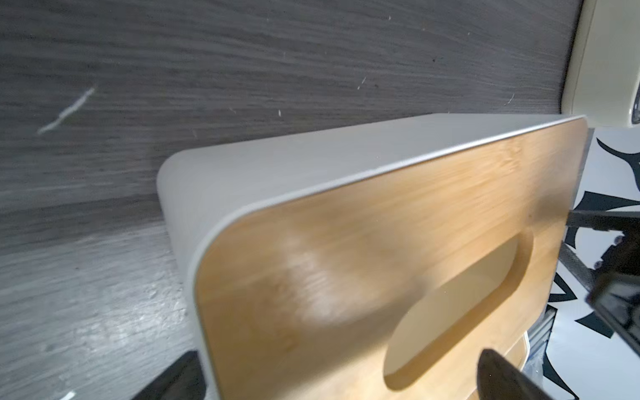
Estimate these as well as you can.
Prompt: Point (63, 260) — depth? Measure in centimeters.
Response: Its depth is about 11.8 centimeters.

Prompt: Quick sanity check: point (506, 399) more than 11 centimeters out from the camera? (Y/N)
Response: N.

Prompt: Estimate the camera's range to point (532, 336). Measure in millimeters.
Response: The camera is 542 millimeters from point (532, 336).

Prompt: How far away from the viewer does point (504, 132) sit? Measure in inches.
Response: About 4.0 inches.

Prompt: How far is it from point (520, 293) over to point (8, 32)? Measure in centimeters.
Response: Roughly 23.7 centimeters in a straight line.

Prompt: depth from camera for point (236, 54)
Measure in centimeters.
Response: Roughly 13.6 centimeters from the viewpoint.

